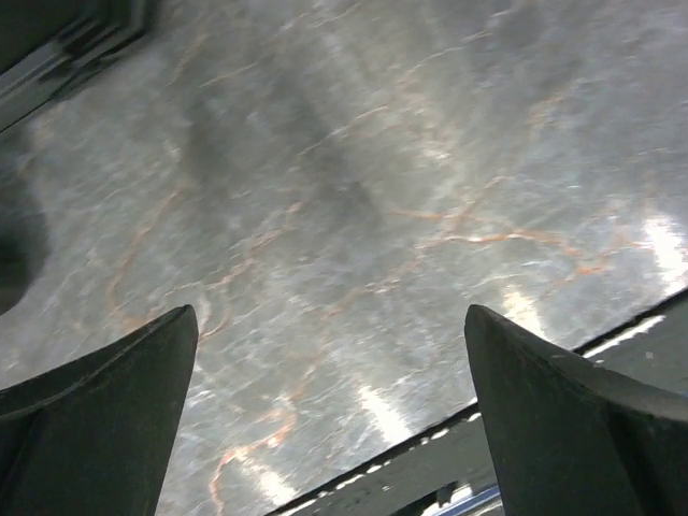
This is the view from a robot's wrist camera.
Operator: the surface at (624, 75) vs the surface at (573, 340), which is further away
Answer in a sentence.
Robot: For the surface at (624, 75) versus the surface at (573, 340), the deeper object is the surface at (573, 340).
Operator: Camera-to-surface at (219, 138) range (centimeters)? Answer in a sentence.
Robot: The surface at (219, 138) has a depth from the camera of 17.2 cm.
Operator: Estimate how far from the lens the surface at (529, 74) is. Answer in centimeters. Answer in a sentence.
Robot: In this image, the depth of the surface at (529, 74) is roughly 17.8 cm.
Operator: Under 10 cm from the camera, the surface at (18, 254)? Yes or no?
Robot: no
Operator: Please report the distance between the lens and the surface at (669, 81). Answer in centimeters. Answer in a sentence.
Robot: From the viewpoint of this photo, the surface at (669, 81) is 18.6 cm away.
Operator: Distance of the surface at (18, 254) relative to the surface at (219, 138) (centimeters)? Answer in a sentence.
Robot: distance from the surface at (219, 138) to the surface at (18, 254) is roughly 9.3 cm
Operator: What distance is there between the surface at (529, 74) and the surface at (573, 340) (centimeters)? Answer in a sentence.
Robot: A string stretched from the surface at (529, 74) to the surface at (573, 340) would measure 13.3 cm.
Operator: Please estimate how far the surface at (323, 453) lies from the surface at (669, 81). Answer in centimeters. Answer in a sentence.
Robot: The distance separating the surface at (323, 453) and the surface at (669, 81) is roughly 23.1 cm.
